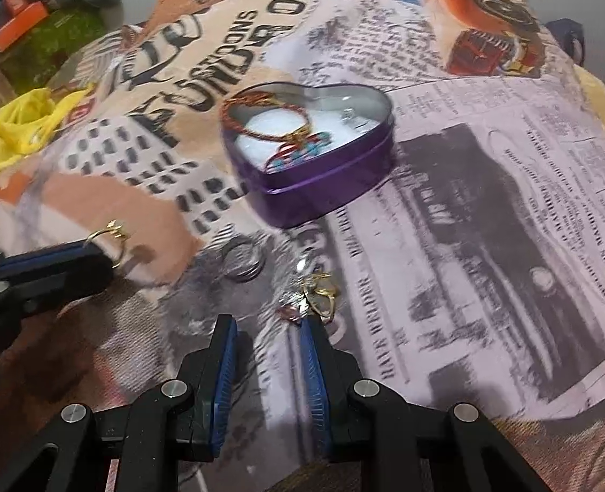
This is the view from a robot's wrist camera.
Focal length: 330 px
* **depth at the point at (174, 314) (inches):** 4.9
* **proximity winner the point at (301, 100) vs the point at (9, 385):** point at (9, 385)
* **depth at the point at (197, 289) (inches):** 5.3
